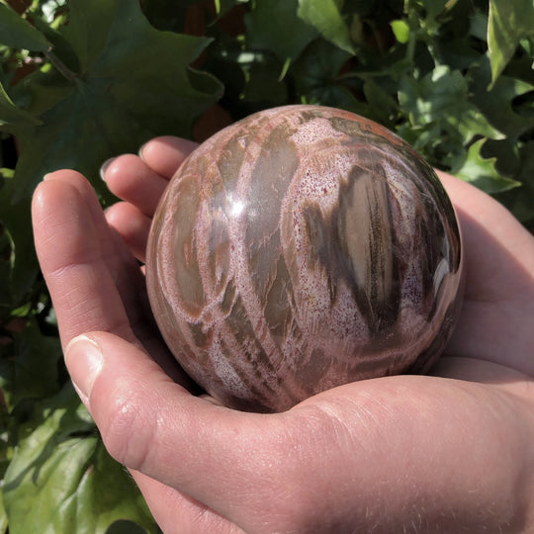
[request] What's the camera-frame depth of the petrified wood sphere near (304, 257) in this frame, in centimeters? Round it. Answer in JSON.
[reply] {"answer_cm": 24}
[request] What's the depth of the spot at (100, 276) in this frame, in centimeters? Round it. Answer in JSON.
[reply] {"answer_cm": 27}
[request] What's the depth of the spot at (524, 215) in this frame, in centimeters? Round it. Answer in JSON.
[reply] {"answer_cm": 35}
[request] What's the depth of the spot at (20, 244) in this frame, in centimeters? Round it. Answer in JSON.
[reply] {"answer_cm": 31}
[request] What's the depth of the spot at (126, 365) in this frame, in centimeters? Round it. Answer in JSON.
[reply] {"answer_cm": 24}
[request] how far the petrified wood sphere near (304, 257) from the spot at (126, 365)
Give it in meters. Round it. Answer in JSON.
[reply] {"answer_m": 0.06}
